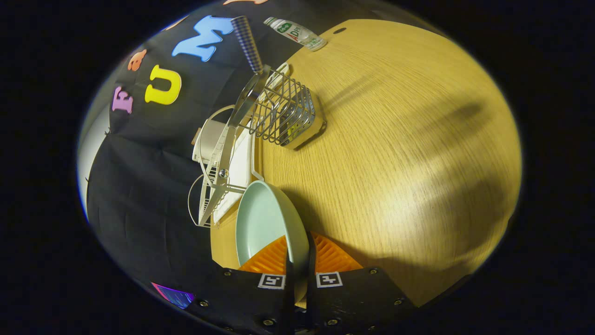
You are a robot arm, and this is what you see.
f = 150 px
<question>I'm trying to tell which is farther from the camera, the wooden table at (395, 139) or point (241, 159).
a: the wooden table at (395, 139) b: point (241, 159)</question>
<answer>b</answer>
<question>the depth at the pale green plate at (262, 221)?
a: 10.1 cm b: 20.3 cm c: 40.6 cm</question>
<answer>b</answer>
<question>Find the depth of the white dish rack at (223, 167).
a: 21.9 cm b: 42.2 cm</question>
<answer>a</answer>
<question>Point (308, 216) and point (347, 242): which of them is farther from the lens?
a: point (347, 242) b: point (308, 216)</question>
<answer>b</answer>
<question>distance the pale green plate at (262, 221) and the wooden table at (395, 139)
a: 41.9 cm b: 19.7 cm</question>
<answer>b</answer>
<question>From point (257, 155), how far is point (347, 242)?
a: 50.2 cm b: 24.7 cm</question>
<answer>b</answer>
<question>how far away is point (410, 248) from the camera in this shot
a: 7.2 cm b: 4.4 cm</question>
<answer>a</answer>
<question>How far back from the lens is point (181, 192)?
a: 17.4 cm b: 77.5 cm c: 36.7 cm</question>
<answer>b</answer>
